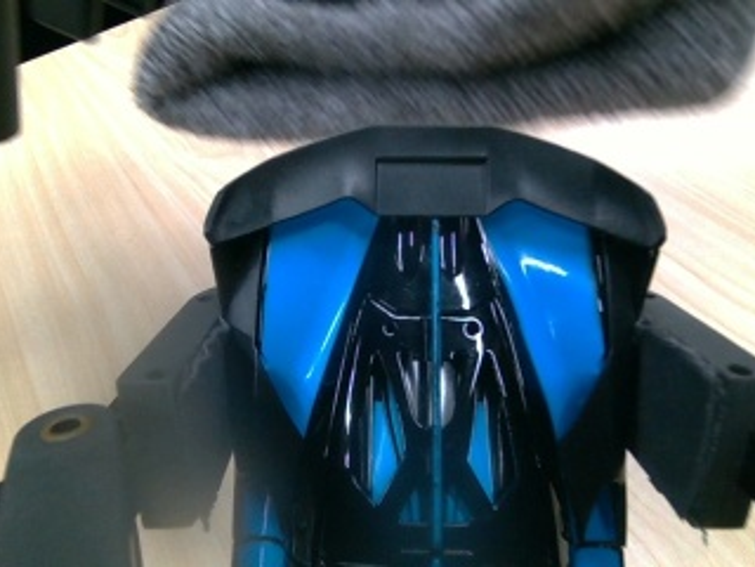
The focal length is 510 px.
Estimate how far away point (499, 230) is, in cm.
7.7
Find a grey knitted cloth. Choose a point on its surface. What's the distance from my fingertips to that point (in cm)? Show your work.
Where the fingertips would meet: pixel (412, 312), depth ≈ 11.2 cm
Grey knitted cloth: pixel (260, 67), depth ≈ 12.7 cm
Forward = object depth − fingertip depth = 12.7 − 11.2 = 1.5 cm
Right of the fingertips ≈ -3.6 cm
Down from the fingertips ≈ -6.0 cm
Distance = √(forward² + right² + down²) = √(1.5² + (-3.6)² + (-6.0)²) = 7.2 cm
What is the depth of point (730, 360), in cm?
6.7
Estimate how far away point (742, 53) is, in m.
0.095
